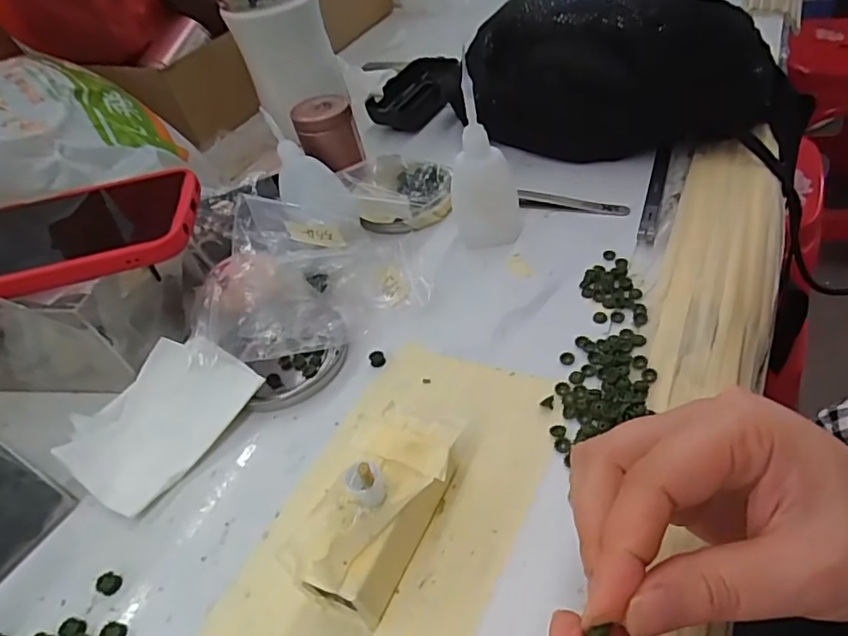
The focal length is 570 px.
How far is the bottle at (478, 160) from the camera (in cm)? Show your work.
Edges: (464, 56), (505, 245)
Actual size ≈ 12.7 cm
Size in pixels = √((505 - 464)² + (245 - 56)²) = 193 px
Distance from the camera = focal length · actual size / size in pixels = 570 · 12.7 / 193 = 37.5 cm
